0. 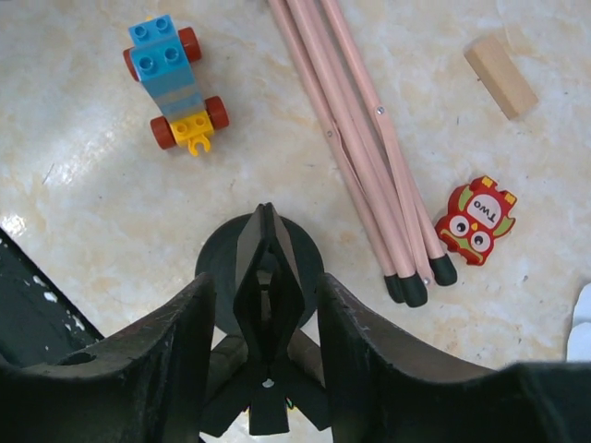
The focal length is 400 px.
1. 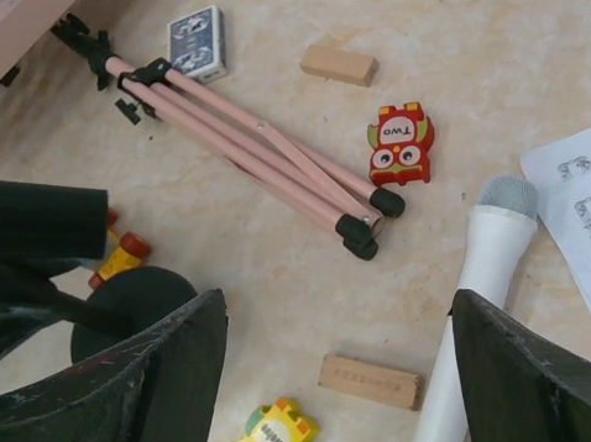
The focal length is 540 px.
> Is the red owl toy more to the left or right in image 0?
Right.
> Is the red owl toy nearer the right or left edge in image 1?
Right.
